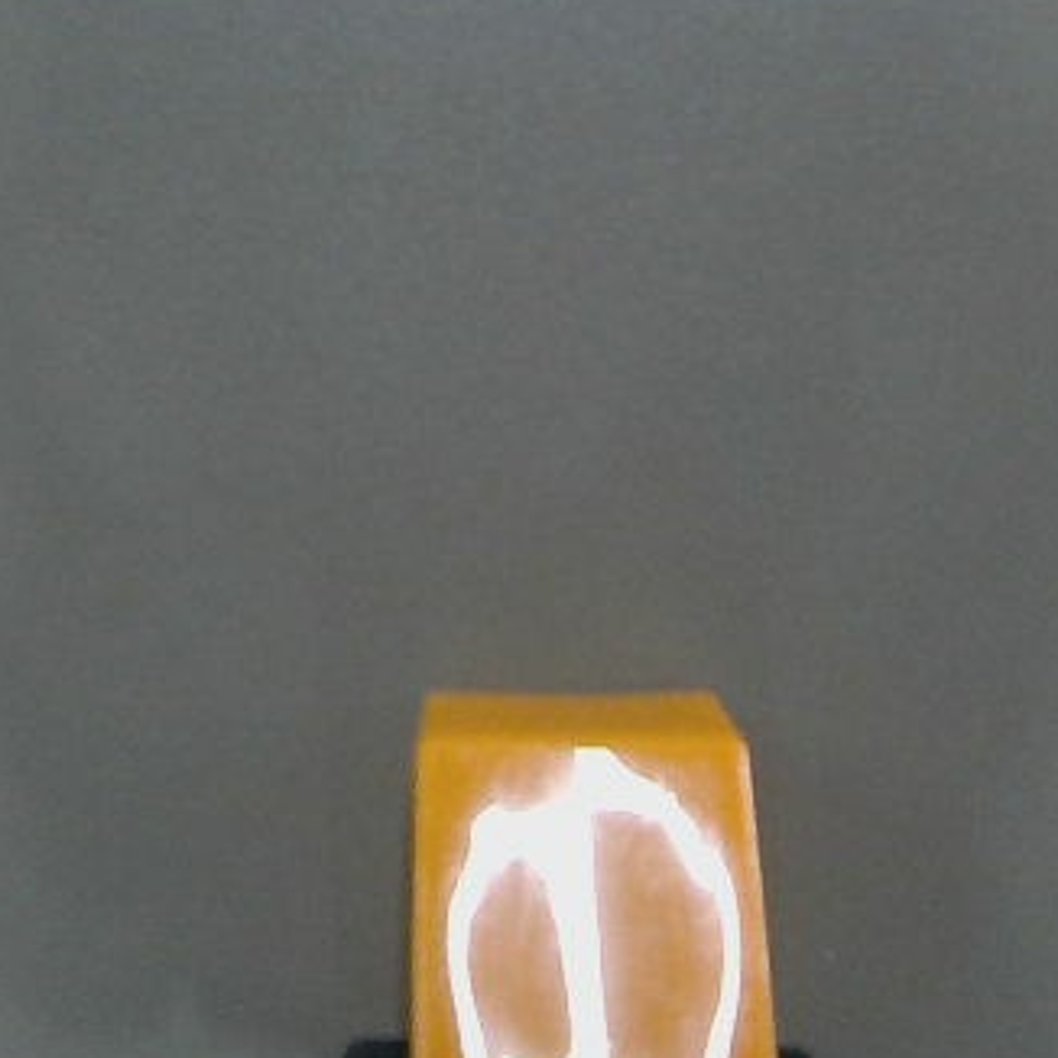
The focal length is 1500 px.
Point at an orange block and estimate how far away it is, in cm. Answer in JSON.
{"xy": [592, 936], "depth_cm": 12.6}
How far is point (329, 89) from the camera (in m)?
0.16
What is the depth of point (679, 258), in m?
0.16
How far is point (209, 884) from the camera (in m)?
0.16
